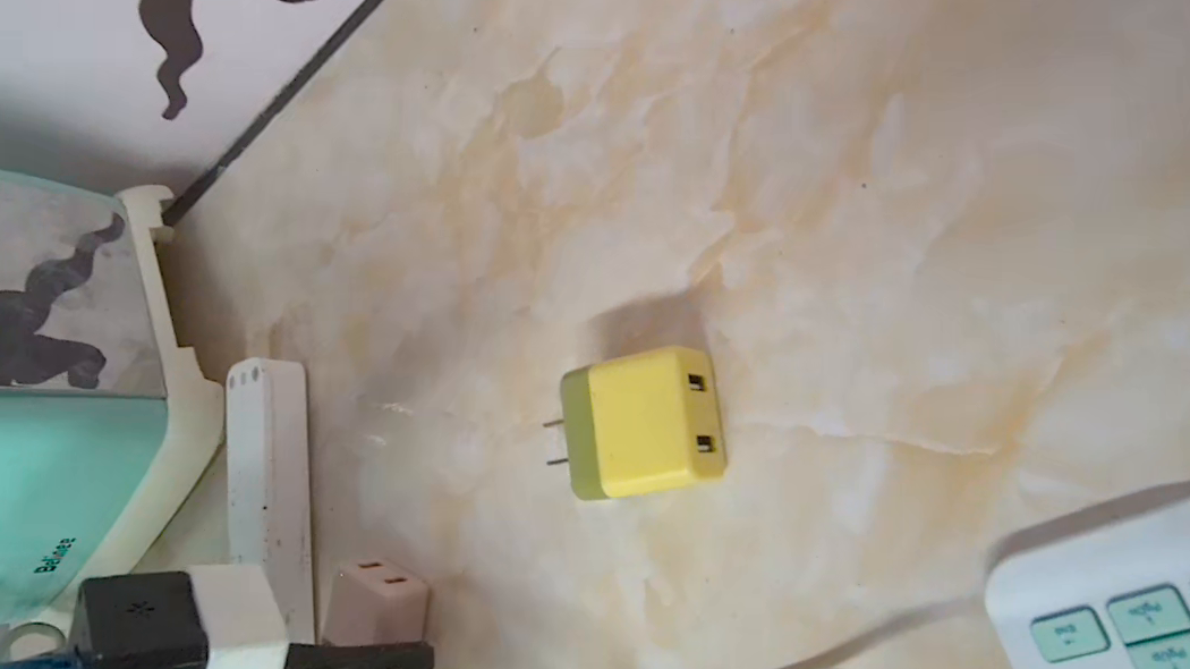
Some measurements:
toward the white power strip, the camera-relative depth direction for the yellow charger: farther
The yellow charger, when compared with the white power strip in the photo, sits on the right.
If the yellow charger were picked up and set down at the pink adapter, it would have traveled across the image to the left.
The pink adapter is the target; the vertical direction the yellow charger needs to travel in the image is down.
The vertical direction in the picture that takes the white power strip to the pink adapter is down.
